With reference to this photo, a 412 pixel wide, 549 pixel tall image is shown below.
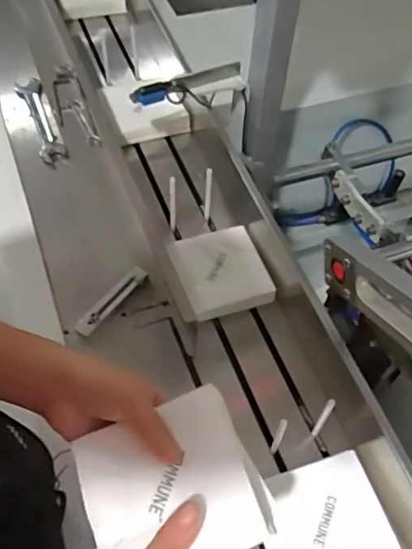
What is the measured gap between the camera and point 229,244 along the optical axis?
26.81 inches

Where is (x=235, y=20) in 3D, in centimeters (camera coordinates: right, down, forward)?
(5.8, -48.3, 100.0)

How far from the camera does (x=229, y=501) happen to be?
0.36 meters

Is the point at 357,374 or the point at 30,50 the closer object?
the point at 357,374

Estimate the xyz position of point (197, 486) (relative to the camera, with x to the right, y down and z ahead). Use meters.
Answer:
(-0.006, 0.152, 0.371)

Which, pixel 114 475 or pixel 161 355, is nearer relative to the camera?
pixel 114 475

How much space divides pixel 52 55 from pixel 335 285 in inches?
26.85

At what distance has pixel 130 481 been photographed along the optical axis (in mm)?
380

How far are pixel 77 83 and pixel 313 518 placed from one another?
0.72 m

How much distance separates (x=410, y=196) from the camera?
1.22 m

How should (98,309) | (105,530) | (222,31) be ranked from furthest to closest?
(222,31) → (98,309) → (105,530)

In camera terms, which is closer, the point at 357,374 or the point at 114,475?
the point at 114,475

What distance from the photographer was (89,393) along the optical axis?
1.276 feet

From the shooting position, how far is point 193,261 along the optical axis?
662 mm

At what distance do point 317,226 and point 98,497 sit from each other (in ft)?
2.83

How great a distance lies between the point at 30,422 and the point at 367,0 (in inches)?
41.93

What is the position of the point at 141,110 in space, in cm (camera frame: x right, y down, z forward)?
(-9.7, -25.0, 80.5)

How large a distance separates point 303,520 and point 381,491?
0.303 feet

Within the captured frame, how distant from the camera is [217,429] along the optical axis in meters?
0.40

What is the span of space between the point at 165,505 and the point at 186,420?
0.06 meters

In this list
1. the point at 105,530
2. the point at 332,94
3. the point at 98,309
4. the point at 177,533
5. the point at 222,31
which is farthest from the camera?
the point at 222,31

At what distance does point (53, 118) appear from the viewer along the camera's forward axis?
0.83 metres

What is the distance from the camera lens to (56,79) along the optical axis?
0.88 metres
